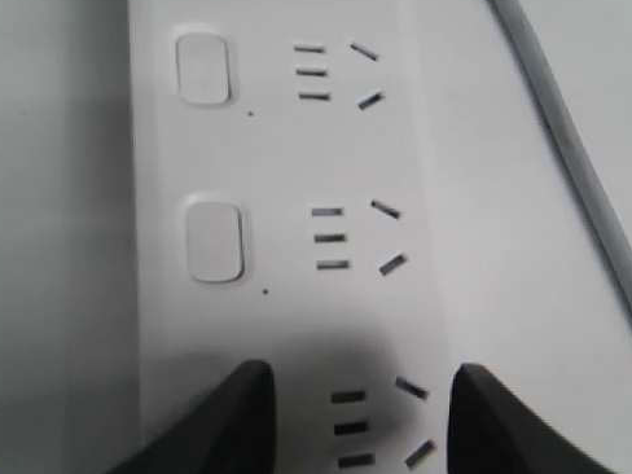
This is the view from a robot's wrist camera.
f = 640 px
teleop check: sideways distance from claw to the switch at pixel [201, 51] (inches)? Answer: left 1.3 in
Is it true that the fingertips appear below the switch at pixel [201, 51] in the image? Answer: yes
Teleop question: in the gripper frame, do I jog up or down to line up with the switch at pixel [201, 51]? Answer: up
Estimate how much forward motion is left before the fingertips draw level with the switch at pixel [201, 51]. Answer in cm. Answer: about 4.7 cm
